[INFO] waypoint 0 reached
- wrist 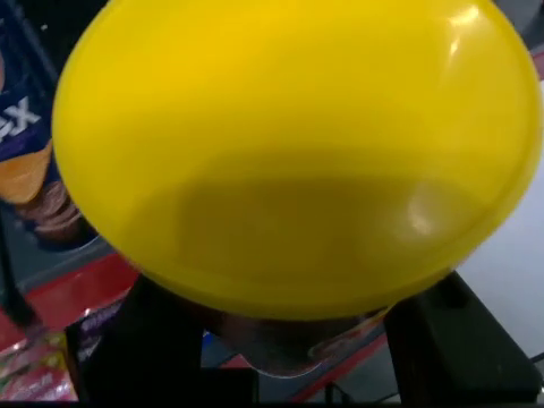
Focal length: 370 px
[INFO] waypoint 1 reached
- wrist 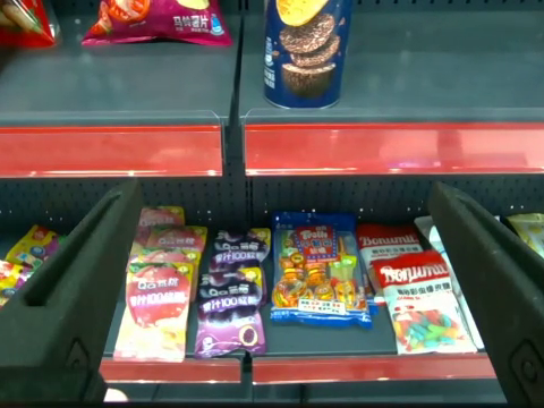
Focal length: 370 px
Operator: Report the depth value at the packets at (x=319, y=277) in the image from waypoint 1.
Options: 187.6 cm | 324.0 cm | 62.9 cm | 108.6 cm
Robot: 62.9 cm
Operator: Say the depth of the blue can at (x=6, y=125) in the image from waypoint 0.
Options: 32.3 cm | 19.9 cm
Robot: 19.9 cm
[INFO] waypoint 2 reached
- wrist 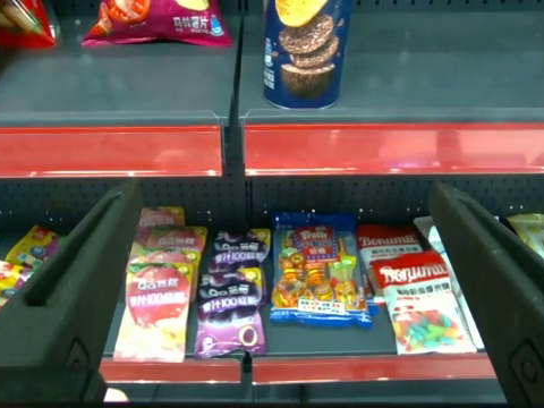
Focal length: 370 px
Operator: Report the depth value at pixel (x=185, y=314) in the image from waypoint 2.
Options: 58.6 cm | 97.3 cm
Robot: 58.6 cm
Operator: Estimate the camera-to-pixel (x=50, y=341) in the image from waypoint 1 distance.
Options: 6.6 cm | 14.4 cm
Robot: 6.6 cm
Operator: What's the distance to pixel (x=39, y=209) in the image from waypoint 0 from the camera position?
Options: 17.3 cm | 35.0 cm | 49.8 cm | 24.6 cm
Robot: 24.6 cm
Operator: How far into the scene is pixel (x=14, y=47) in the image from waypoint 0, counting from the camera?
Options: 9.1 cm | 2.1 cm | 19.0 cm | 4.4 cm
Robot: 19.0 cm
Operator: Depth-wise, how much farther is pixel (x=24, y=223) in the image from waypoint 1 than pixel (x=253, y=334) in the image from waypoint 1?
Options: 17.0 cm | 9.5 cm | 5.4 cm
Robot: 17.0 cm
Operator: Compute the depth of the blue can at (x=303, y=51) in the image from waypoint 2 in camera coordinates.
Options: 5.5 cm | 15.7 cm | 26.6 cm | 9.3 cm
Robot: 26.6 cm
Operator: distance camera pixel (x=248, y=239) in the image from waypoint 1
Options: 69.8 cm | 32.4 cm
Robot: 69.8 cm
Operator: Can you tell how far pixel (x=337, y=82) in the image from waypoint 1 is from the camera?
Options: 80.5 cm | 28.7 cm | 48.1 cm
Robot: 28.7 cm
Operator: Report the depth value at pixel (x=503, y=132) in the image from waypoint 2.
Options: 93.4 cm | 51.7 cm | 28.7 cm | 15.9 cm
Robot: 28.7 cm
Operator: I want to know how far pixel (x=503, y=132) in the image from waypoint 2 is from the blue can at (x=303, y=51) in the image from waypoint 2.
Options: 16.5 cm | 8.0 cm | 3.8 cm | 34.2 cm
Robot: 16.5 cm
